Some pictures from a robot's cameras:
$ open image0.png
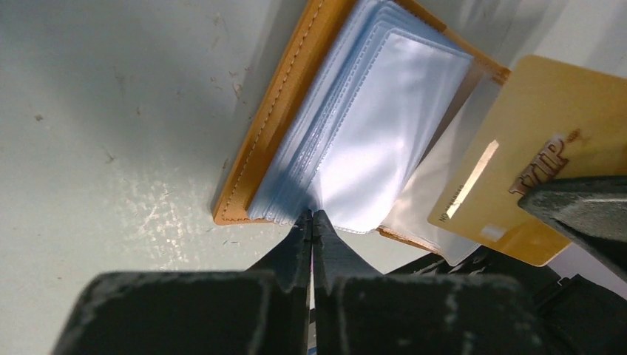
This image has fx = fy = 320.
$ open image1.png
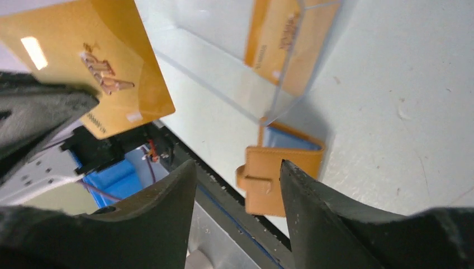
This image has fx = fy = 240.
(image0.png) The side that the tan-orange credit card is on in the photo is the right.
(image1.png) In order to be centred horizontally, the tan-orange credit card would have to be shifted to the right.
